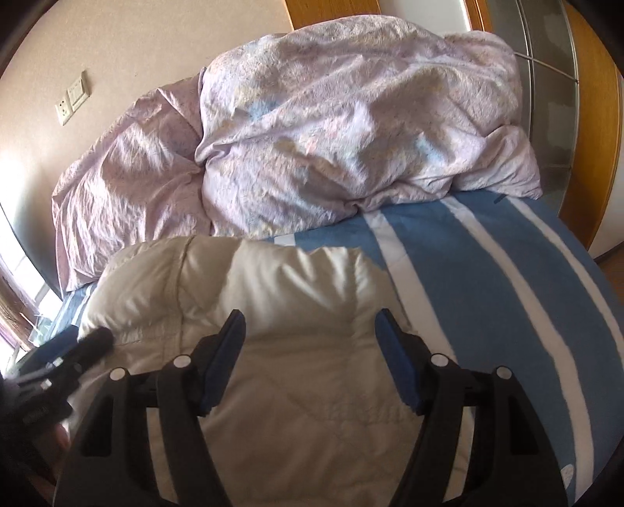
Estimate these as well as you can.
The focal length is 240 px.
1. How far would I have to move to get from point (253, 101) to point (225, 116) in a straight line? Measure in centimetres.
about 4.8 centimetres
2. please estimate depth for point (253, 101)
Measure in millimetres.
about 272 millimetres
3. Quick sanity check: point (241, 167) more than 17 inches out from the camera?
no
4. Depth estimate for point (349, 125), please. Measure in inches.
about 10.1 inches
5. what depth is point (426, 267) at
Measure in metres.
about 0.245 metres
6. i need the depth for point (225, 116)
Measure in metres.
about 0.286 metres
